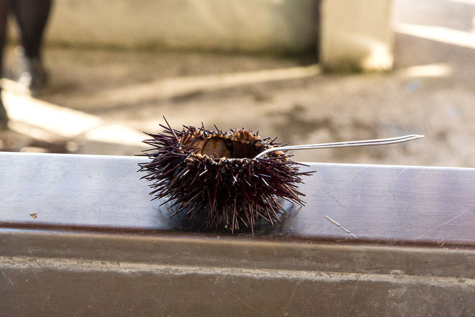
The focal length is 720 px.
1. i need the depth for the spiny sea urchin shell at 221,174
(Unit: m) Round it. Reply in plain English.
That's 0.38 m.
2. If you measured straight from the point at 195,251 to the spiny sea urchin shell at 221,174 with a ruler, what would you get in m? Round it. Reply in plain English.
Looks like 0.05 m.
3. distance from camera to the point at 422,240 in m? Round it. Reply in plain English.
Approximately 0.40 m.
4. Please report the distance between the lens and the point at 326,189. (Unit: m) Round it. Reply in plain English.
Looks like 0.45 m.
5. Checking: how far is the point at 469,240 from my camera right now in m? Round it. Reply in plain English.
Around 0.40 m.
